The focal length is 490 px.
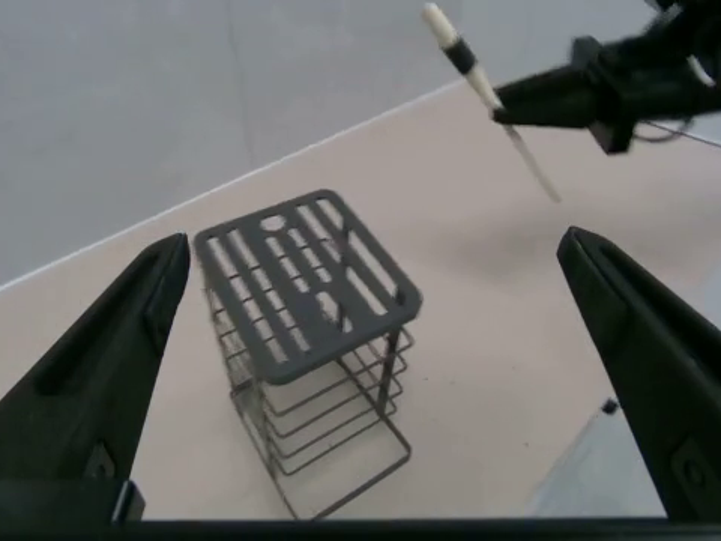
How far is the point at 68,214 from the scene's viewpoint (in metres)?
0.63

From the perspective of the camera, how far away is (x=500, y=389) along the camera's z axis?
50.6 centimetres

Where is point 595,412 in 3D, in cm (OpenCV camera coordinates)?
(23.0, 14.0, 48.7)

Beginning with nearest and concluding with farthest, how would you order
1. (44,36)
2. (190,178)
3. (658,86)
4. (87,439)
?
(87,439)
(658,86)
(44,36)
(190,178)

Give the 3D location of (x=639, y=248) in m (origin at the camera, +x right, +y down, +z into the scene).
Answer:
(0.384, -0.030, 0.691)

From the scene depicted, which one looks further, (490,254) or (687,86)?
(490,254)

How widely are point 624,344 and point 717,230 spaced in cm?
78.2

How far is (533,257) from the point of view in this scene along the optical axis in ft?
2.20

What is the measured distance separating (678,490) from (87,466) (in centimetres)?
10.1

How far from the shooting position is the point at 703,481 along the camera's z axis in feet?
0.27

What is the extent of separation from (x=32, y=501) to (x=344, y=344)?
0.24 m

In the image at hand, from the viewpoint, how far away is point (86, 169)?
2.041 ft

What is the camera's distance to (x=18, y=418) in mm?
72

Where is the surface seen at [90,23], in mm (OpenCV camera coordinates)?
(-303, -278, 540)

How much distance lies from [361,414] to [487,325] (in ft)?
0.63

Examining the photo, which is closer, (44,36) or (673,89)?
(673,89)

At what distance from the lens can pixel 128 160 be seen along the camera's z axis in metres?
0.66

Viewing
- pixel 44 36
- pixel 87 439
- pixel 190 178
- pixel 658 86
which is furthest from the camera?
pixel 190 178

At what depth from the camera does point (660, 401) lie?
0.09m

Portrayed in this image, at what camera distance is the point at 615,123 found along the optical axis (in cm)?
38.7

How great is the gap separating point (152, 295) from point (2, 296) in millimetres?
654

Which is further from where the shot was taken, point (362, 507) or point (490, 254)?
point (490, 254)

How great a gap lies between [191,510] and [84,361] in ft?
1.27
